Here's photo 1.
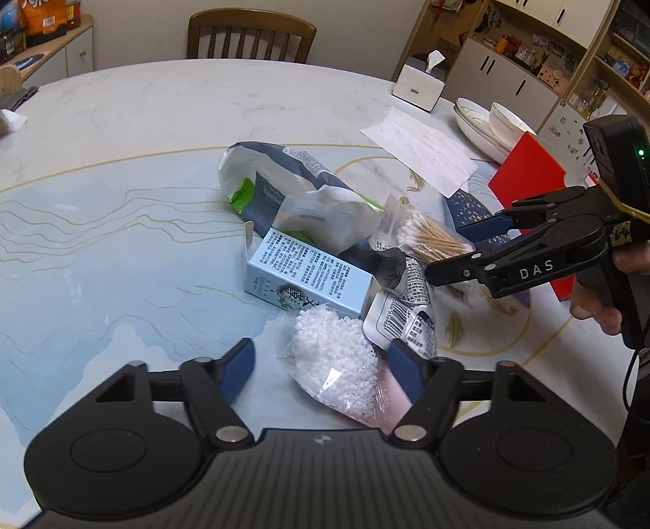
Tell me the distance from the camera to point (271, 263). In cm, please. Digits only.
17.1
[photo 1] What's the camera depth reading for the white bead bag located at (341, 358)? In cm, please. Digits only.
15.5
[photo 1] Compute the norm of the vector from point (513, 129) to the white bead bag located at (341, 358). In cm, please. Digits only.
50.0
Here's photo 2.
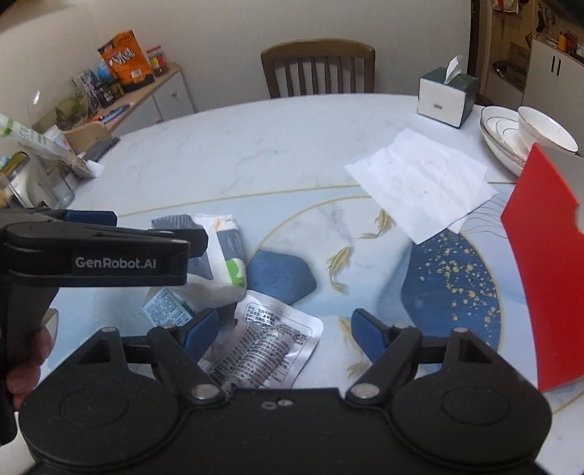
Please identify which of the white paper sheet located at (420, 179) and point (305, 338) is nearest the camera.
point (305, 338)
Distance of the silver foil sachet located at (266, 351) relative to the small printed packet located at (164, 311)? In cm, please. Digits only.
9.2
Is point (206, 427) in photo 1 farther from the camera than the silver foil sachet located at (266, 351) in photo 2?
no
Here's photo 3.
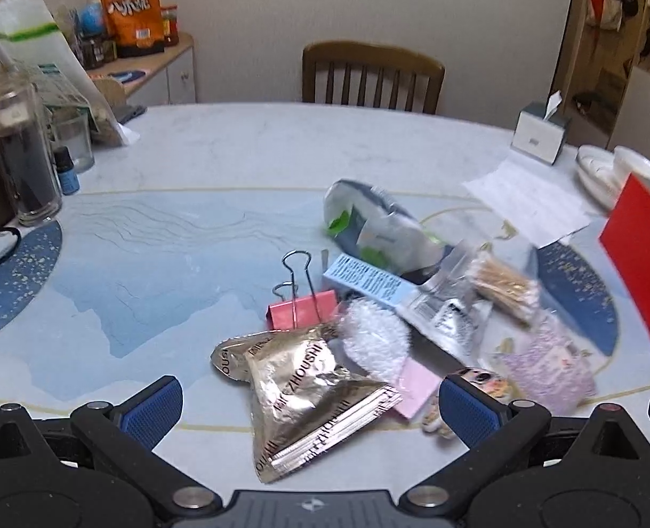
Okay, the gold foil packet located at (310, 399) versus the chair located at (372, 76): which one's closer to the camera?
gold foil packet
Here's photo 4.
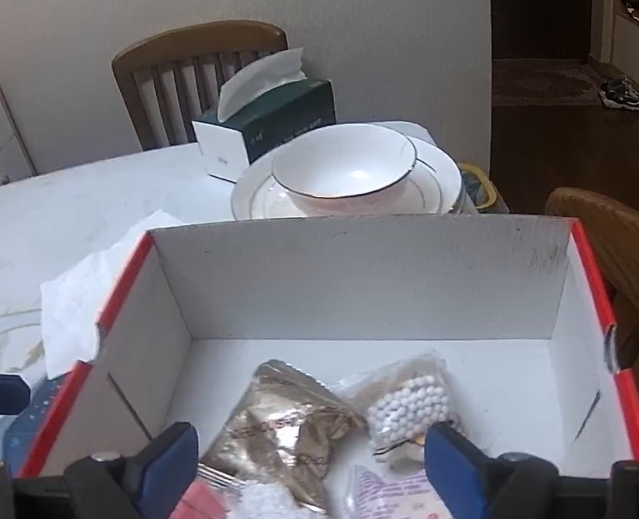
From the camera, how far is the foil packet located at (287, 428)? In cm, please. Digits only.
28.7
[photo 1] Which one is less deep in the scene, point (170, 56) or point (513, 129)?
point (513, 129)
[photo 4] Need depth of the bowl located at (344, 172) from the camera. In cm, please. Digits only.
45.4
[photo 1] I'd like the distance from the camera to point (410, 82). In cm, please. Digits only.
47.9
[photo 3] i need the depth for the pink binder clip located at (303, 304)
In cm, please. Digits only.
29.1
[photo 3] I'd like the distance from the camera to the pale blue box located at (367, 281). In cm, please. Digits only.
30.6
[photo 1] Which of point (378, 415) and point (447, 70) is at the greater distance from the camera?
point (447, 70)
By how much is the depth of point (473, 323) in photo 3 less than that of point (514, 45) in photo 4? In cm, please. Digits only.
239.4
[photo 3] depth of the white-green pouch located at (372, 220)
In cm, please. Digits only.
31.2
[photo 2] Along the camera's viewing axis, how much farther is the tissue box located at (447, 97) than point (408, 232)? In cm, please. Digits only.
8.6
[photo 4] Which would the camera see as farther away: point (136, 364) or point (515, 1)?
point (515, 1)
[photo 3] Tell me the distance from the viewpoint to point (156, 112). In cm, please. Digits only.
64.9
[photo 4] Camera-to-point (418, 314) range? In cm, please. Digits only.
36.0
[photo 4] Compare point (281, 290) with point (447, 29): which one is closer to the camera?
point (281, 290)
